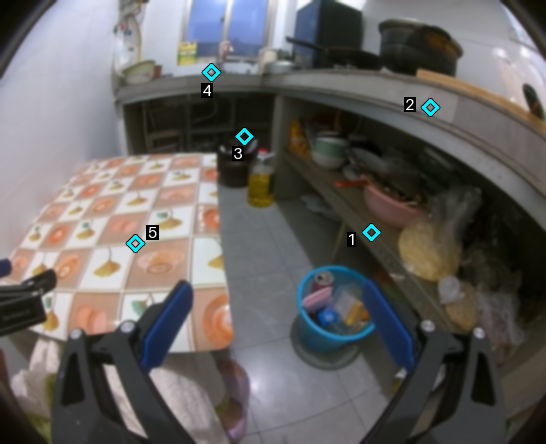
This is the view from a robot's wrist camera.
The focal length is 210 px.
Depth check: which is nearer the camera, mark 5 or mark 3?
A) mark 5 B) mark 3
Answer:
A
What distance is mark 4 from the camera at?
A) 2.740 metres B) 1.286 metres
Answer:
B
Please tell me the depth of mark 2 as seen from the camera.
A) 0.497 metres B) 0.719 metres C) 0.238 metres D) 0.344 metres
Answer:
C
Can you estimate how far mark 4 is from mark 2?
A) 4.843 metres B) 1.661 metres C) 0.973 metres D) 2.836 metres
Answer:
B
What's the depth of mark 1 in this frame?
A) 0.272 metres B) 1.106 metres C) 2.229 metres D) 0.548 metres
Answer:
D
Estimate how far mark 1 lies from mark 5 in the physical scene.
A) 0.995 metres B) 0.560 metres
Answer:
B
